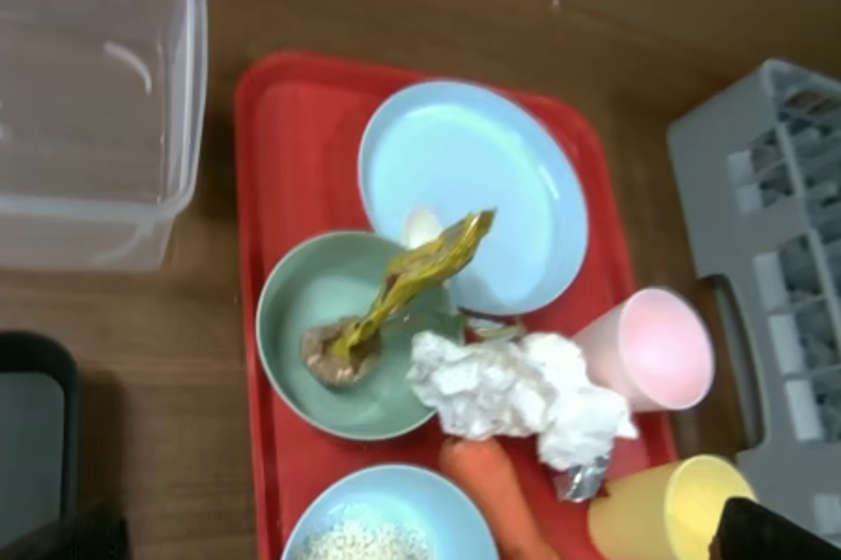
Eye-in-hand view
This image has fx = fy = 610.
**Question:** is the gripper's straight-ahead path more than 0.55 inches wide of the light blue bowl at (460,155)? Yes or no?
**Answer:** Yes.

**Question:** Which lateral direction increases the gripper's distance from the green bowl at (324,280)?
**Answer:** Right.

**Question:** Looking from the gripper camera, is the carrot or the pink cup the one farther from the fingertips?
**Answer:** The pink cup.

